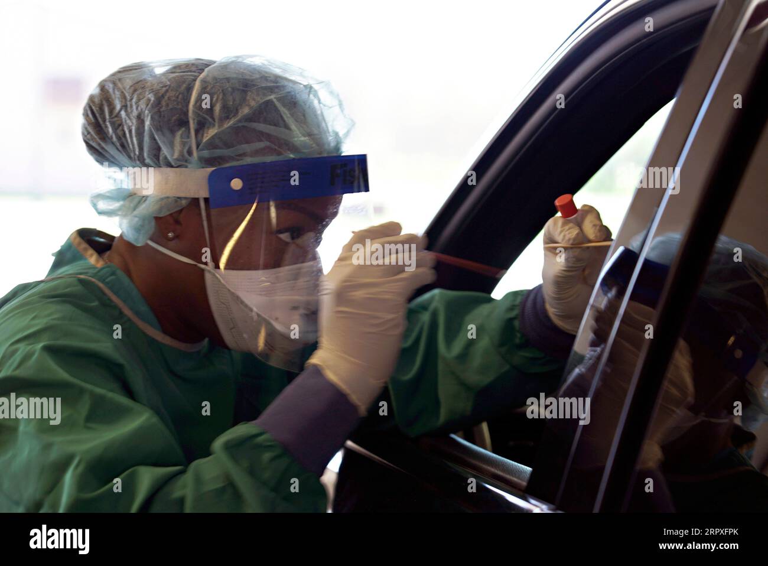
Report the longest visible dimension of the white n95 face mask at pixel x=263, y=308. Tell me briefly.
Estimated 190 mm.
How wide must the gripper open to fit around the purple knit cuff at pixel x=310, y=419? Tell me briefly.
Looks like 90 mm.
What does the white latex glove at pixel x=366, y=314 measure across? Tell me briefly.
Probably around 82 mm.
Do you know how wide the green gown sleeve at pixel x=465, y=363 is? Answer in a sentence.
That'd be about 187 mm.
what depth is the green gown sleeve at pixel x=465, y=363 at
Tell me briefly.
Roughly 1108 mm from the viewpoint.
